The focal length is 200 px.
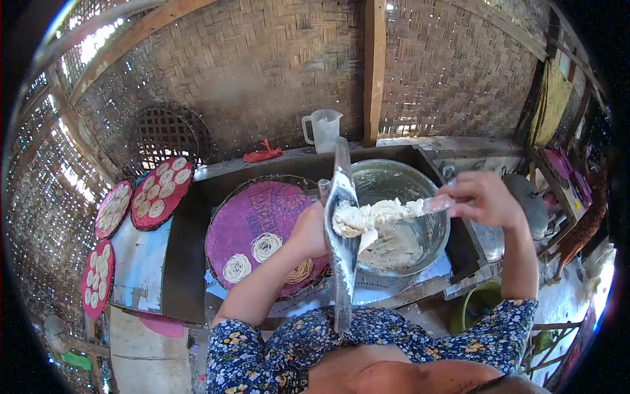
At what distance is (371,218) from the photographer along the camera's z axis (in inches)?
9.85

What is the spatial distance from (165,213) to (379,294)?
756mm

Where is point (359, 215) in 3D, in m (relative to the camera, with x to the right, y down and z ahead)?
(0.056, 0.022, 0.253)

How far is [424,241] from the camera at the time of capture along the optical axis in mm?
638

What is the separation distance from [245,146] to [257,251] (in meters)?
0.55

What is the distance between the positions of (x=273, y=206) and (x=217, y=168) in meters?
0.49

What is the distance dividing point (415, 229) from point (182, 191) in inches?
33.97

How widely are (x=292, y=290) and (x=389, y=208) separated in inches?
11.88

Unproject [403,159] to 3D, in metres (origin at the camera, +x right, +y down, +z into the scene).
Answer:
(0.377, -0.165, 0.789)

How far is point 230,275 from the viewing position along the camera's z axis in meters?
0.45

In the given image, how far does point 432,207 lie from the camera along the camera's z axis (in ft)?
0.83

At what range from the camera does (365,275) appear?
0.62m

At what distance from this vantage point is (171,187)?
1.964 feet

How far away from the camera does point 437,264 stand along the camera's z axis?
607 mm

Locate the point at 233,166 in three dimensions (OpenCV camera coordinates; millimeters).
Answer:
(-379, -145, 872)

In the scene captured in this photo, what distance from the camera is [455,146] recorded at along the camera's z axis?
839 millimetres

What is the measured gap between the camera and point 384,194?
79.7 centimetres

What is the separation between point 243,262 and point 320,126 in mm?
594
